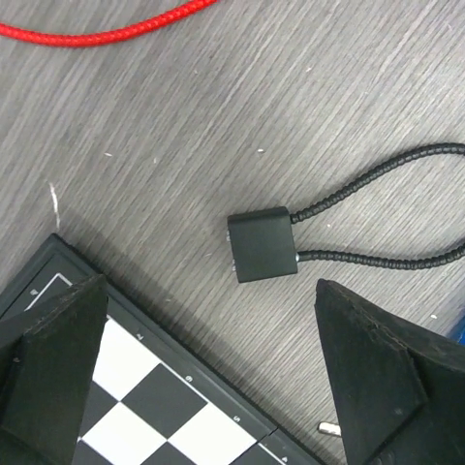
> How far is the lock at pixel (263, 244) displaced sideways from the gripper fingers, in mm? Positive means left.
-26
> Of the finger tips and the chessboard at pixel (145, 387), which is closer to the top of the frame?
the finger tips
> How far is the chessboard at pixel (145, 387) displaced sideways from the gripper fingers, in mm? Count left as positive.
+36
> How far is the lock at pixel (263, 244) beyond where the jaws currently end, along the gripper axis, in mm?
46
